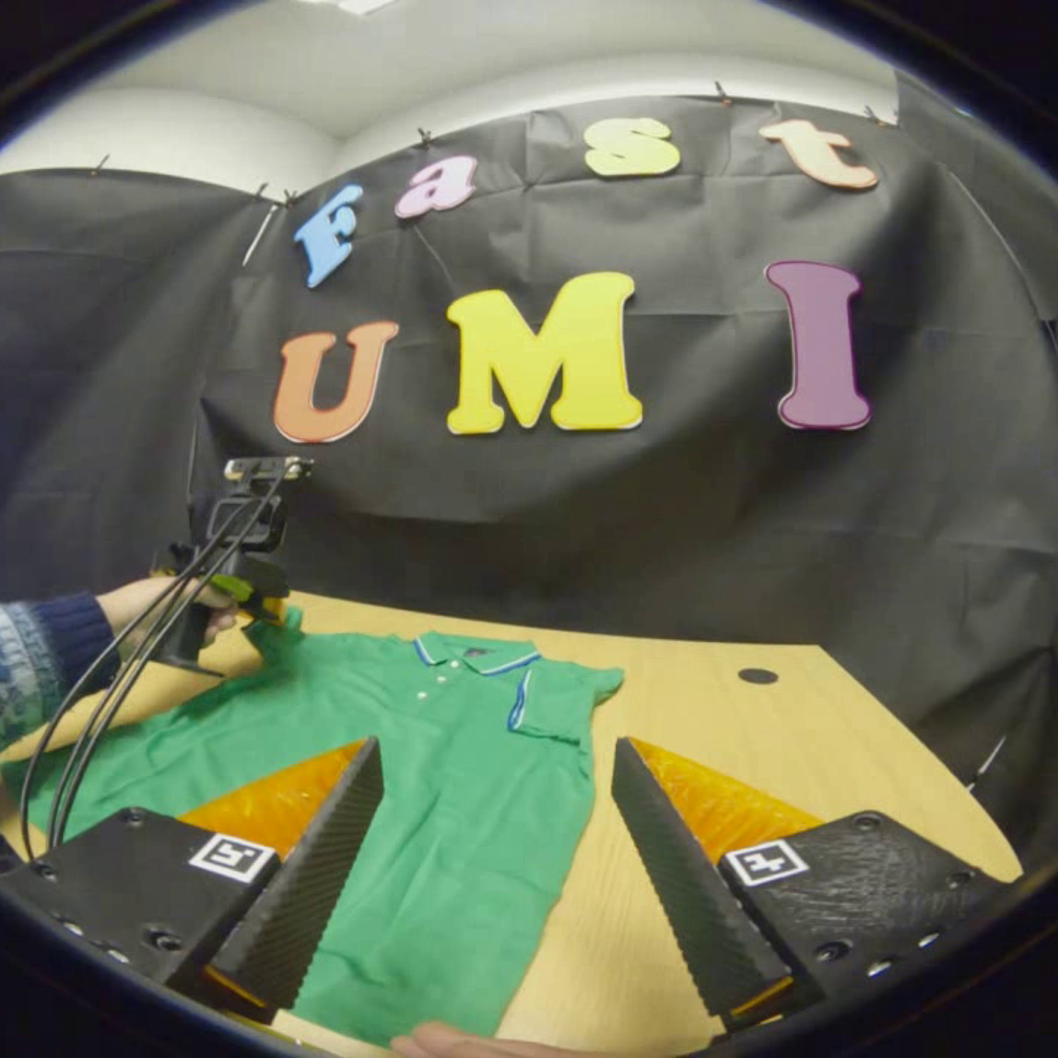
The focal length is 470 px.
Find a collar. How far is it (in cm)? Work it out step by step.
Location: (490, 656)
Endpoints: (417, 649), (531, 661)
Size in the image = √((531 − 417)² + (661 − 649)²) = 115 px
Physical size ≈ 14.6 cm
Distance = focal length × physical size ÷ size in the image = 470 × 14.6 ÷ 115 = 59.7 cm
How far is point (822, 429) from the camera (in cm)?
53.9
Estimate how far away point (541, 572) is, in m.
0.767
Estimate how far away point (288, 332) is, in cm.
94.0
